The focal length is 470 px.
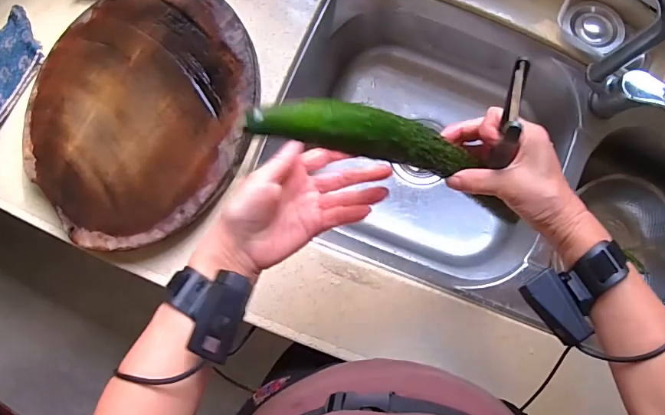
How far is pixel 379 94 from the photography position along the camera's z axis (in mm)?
769

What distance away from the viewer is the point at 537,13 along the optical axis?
559 millimetres

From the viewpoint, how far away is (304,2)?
1.953 feet

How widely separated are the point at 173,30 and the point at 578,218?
1.744 feet

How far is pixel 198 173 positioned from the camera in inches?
22.33

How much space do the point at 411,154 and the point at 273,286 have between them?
0.300 meters

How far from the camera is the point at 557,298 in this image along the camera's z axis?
0.352 meters

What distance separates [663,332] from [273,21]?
0.574 meters

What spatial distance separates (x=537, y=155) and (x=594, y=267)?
0.105 metres

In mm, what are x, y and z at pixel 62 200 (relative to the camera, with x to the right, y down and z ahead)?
(-381, -26, 588)

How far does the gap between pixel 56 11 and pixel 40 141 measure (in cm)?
23.5

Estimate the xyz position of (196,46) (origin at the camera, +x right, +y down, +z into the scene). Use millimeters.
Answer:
(-177, -211, 569)

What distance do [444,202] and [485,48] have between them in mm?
263

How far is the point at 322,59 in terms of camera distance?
0.683 m

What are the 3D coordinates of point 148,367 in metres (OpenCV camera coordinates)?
(-0.153, 0.123, 0.348)

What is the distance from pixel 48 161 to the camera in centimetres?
59.5

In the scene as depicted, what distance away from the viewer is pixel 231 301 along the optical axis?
34.8 centimetres

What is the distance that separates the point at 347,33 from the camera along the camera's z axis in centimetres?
65.6
